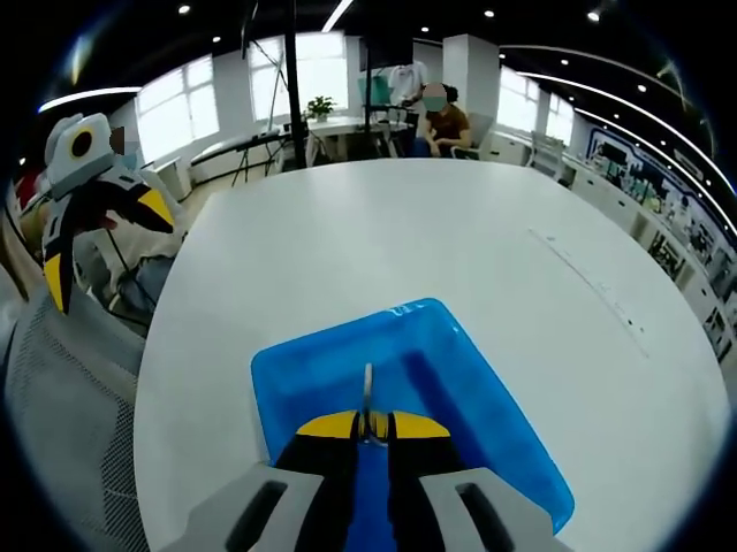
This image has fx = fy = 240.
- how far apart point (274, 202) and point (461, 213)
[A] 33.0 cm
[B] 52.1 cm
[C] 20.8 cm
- [A] 33.0 cm
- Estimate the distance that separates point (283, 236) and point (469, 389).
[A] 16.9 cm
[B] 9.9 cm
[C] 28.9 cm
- [C] 28.9 cm
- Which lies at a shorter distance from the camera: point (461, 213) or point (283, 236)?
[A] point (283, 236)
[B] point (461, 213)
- [A] point (283, 236)
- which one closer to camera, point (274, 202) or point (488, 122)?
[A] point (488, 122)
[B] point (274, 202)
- [B] point (274, 202)
